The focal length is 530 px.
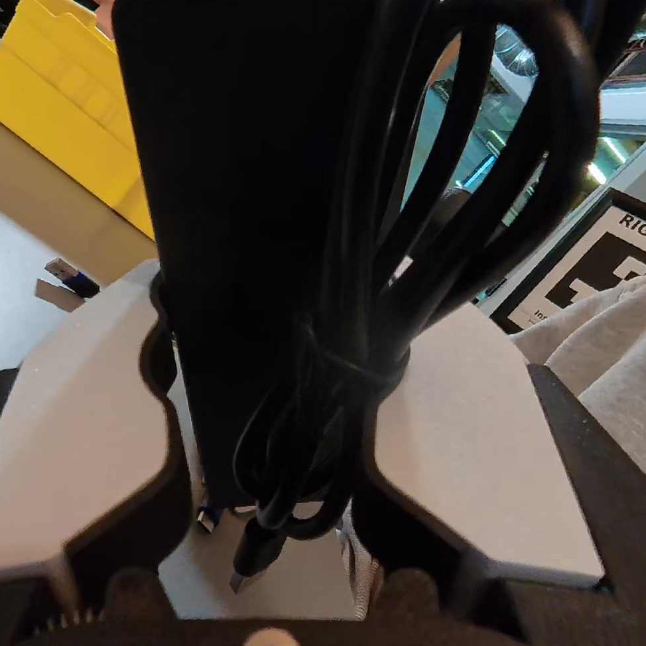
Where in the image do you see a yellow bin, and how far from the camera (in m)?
[58,103], 0.392 m

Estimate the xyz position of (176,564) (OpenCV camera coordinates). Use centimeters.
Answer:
(-5.6, 8.9, 19.9)

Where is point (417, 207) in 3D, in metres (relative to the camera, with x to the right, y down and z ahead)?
(0.014, -0.019, 0.086)

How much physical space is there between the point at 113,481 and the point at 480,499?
48 mm

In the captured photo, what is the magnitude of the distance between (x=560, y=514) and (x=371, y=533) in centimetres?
2.4

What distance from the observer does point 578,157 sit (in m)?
0.065

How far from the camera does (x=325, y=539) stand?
0.297 metres

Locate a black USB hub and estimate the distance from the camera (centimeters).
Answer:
(249,178), 9.2 centimeters

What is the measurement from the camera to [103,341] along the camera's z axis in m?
0.095

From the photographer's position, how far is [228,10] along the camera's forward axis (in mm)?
74

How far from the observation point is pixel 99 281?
0.324 meters

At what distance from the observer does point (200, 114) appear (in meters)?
0.084

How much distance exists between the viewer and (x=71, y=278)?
0.284m

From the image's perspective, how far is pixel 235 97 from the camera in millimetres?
83
